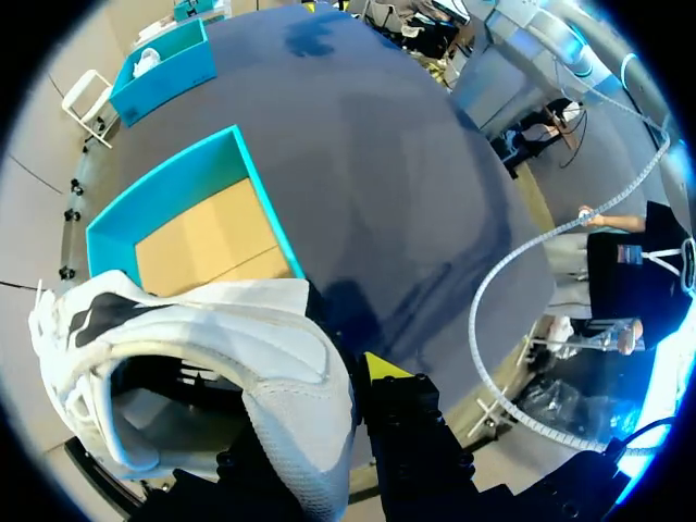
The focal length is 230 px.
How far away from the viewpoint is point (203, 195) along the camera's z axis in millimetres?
338

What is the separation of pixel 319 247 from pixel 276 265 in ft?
0.252

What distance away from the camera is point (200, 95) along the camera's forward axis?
38.4 centimetres

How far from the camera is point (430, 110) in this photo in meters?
0.494

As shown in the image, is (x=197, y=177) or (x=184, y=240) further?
(x=184, y=240)

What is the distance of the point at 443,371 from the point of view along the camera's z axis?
0.390 meters

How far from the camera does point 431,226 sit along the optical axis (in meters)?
0.429

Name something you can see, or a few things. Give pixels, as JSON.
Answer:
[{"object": "white shoe", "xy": [218, 359]}]

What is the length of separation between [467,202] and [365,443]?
0.549 metres

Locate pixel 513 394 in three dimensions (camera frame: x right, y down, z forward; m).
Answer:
(1.365, 1.046, 1.285)

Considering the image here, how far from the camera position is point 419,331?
0.393 metres

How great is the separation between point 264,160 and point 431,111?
1.502 feet

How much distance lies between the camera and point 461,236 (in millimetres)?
441

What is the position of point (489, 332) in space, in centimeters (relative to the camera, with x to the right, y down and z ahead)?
(31.7, 14.6, 42.3)

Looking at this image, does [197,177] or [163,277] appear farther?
[163,277]

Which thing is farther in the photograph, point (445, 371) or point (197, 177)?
point (445, 371)

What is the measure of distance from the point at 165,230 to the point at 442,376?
0.600 meters

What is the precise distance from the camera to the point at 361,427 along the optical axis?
0.346m
